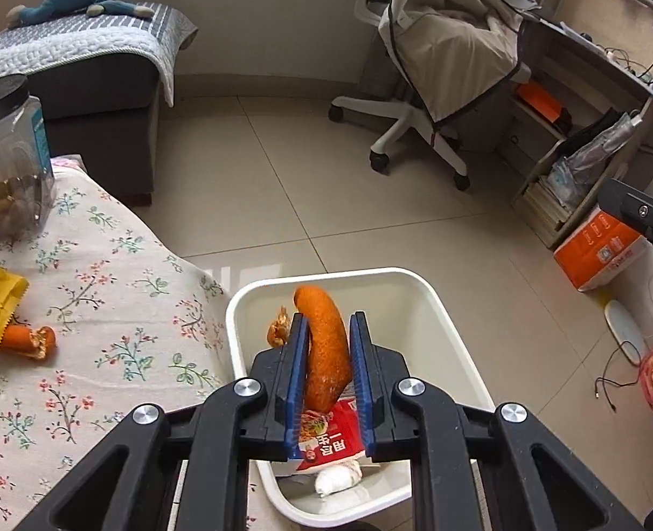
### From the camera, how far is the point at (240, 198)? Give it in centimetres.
75.4

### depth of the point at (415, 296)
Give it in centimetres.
36.2

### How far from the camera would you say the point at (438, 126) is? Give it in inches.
30.2

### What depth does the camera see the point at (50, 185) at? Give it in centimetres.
27.3

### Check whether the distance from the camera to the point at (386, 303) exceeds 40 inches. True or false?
False

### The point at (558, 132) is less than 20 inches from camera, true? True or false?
False

